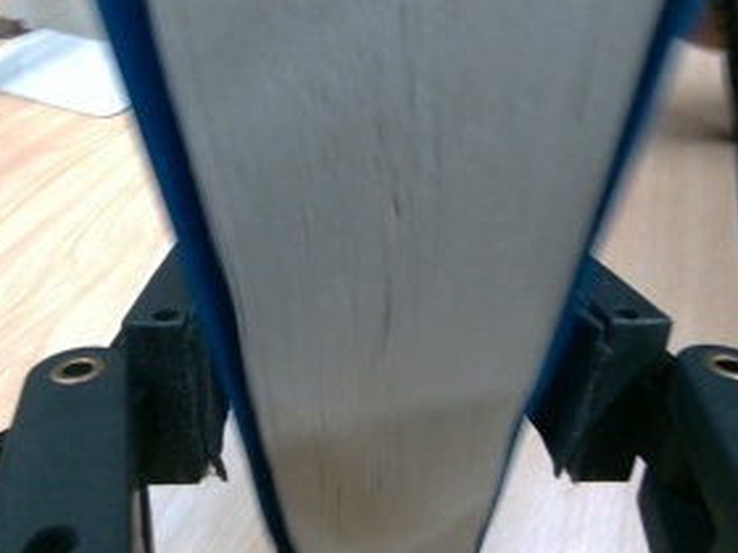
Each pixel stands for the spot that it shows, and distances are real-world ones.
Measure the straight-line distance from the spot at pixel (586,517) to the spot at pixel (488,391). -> Straight line: 5.8 inches.
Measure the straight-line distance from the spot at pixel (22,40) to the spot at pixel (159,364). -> Straight line: 17.4 inches.
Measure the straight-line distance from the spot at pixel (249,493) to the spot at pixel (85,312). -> Straight line: 4.2 inches.
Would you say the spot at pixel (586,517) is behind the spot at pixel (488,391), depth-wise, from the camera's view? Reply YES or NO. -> YES
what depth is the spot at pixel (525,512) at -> It's roughly 7.3 inches from the lens.
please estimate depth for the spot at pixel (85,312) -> Roughly 9.0 inches from the viewpoint.
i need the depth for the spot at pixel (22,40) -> I'd estimate 15.9 inches.
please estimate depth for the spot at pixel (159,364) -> The camera is 2.9 inches from the spot at pixel (159,364).
